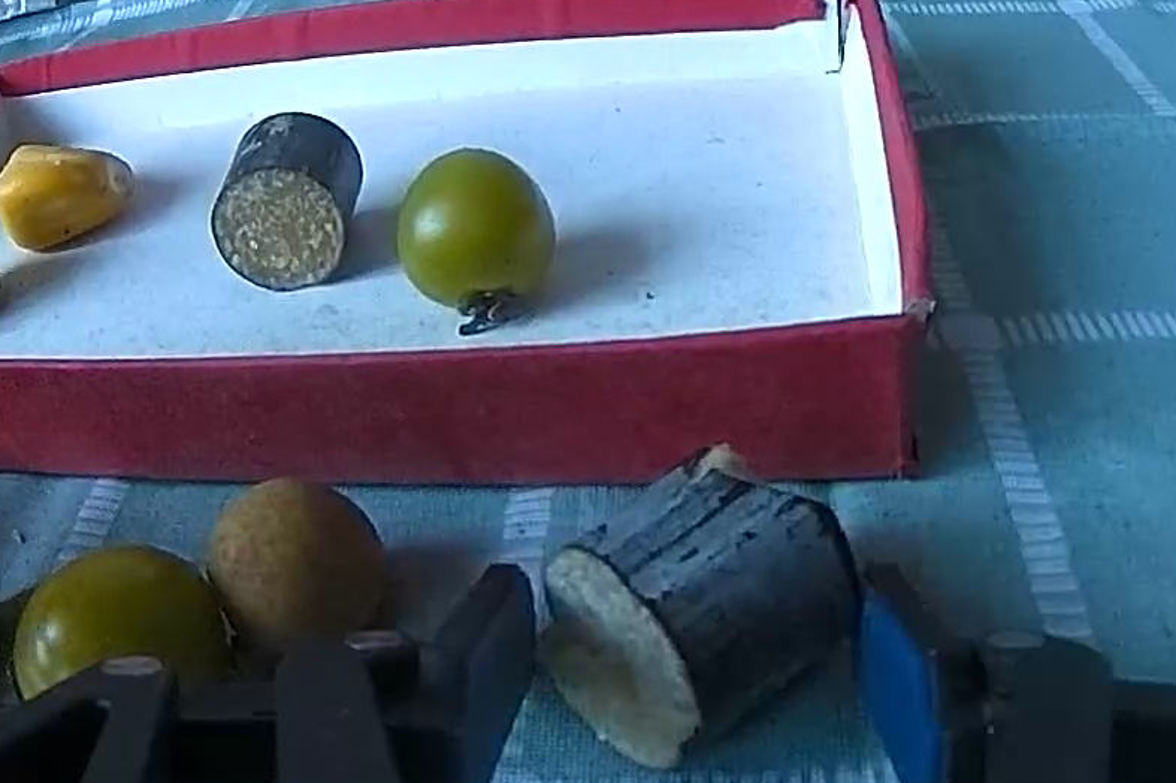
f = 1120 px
Is the dark cane stub the wrong answer to 'which is more to the right in this image, the dark cane stub or the green tomato @ (121, 622)?'

no

Would light from a torch held at the dark cane stub have to travel right or left across the picture to reach the green tomato @ (121, 622)?

left

